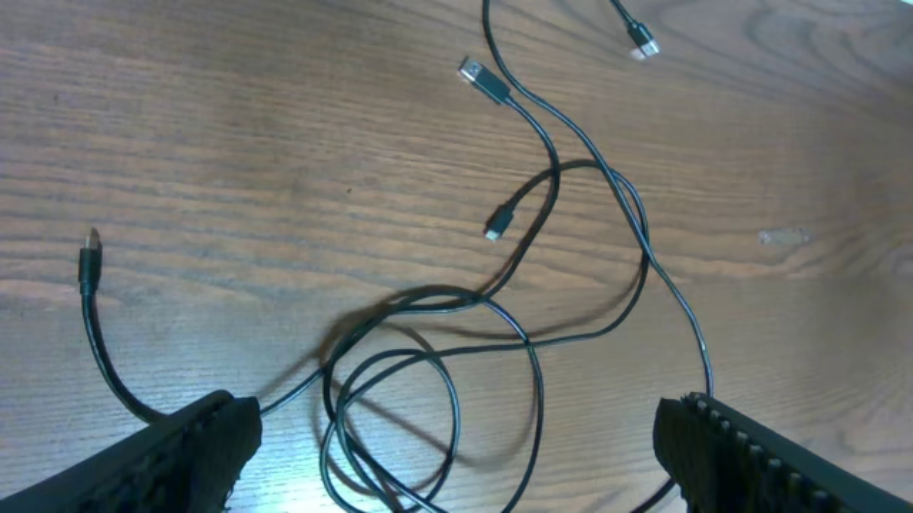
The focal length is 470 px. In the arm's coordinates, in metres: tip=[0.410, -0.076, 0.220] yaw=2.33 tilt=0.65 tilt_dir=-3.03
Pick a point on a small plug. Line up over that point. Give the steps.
Small plug: pixel (500, 221)
Going straight down, the gripper lands at: (313, 322)
Offset right in the picture ~ 0.132 m
Offset up in the picture ~ 0.073 m
Picture right, in the arm's axes = (cos(yaw), sin(yaw)) = (cos(2.33), sin(2.33)) = (-0.688, 0.725)
Picture up, in the arm's axes = (-sin(yaw), cos(yaw)) = (-0.725, -0.688)
Move = offset right * picture right + offset up * picture up = 0.132 * (-0.688, 0.725) + 0.073 * (-0.725, -0.688) = (-0.144, 0.045) m
New position = tip + move = (0.410, -0.076) + (-0.144, 0.045) = (0.266, -0.031) m
Distance to move = sqrt((-0.144)**2 + 0.045**2) = 0.151 m
Already lined up (within 0.02 m)? 0.151 >= 0.02, so no
